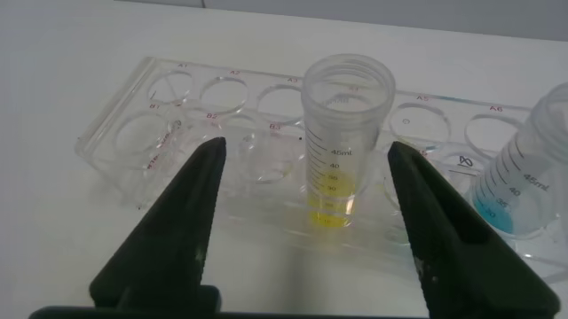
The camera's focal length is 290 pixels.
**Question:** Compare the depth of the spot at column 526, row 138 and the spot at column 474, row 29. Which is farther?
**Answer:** the spot at column 474, row 29

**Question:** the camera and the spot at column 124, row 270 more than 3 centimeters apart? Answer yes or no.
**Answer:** yes

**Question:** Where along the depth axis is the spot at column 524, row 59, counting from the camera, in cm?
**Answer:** 27.2 centimeters

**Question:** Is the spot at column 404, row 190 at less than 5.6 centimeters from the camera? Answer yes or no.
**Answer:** no

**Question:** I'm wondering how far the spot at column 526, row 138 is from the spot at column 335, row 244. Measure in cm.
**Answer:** 12.2 centimeters

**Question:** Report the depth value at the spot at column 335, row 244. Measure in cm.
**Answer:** 19.0 centimeters

